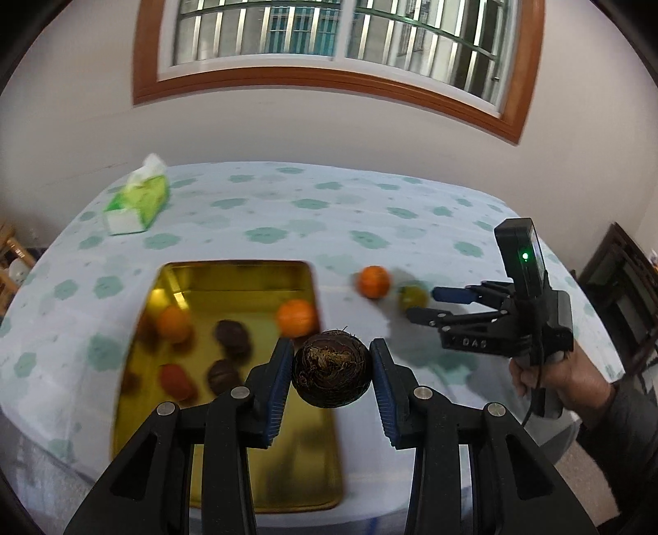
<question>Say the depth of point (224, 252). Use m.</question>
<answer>0.339 m</answer>
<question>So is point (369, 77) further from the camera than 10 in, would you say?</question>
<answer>yes</answer>
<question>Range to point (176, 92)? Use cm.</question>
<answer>56.5 cm</answer>
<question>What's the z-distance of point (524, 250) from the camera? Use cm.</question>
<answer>14.6 cm</answer>
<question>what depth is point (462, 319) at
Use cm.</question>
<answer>20.5 cm</answer>
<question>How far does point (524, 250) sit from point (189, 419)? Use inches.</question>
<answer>8.5 in</answer>
